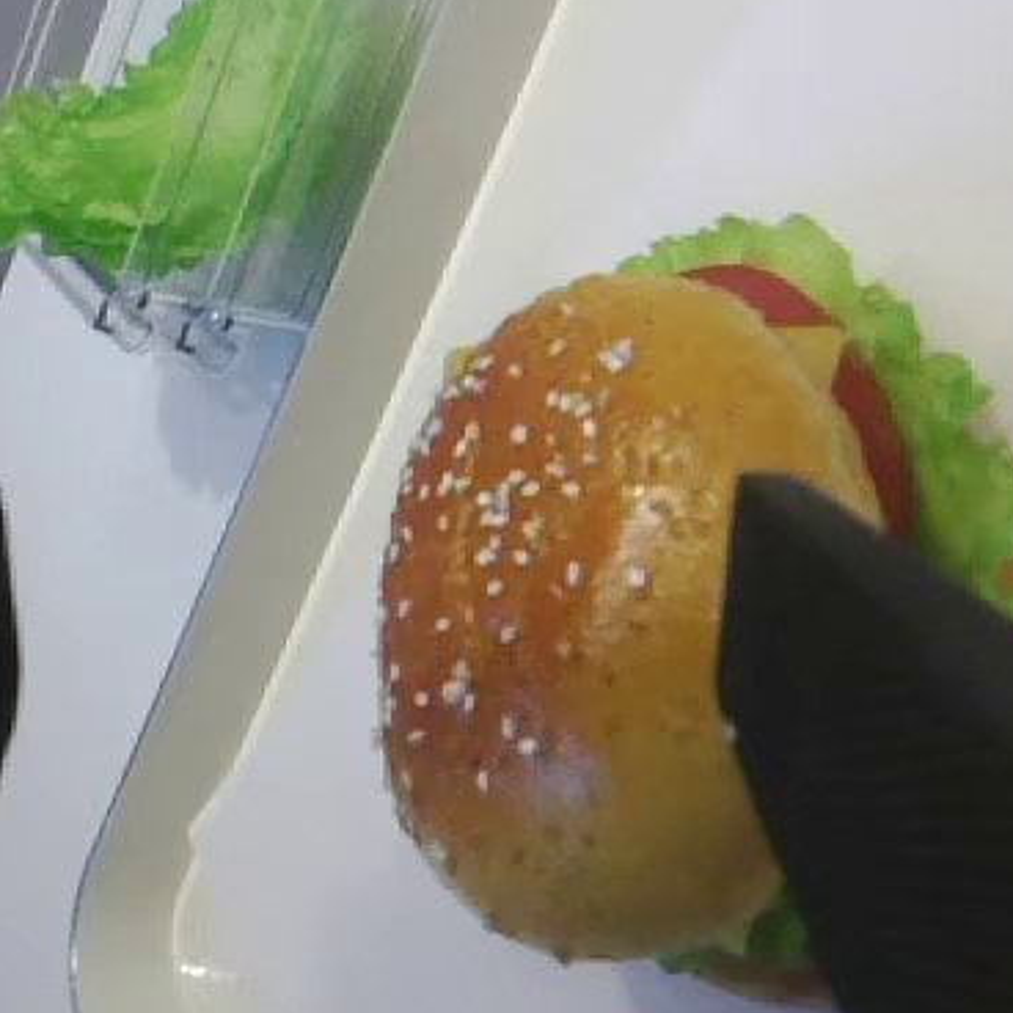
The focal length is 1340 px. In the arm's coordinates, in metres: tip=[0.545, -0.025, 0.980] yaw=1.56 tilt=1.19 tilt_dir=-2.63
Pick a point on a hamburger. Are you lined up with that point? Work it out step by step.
Hamburger: at (678, 659)
Spot straight below the gripper: (719, 720)
Error right in the image: about -0.003 m
Error up in the image: about 0.007 m
Image right, in the arm's axes = (cos(yaw), sin(yaw)) = (cos(1.56), sin(1.56)) = (0.011, 1.000)
Image up, in the arm's axes = (-sin(yaw), cos(yaw)) = (-1.000, 0.011)
Move = error right * image right + error up * image up = -0.003 * (0.011, 1.000) + 0.007 * (-1.000, 0.011) = (-0.007, -0.003) m
New position = tip + move = (0.545, -0.025) + (-0.007, -0.003) = (0.538, -0.028) m
Distance to move = sqrt((-0.007)^2 + (-0.003)^2) = 0.008 m
Lined up (within 0.02 m)? 0.008 < 0.02, so yes
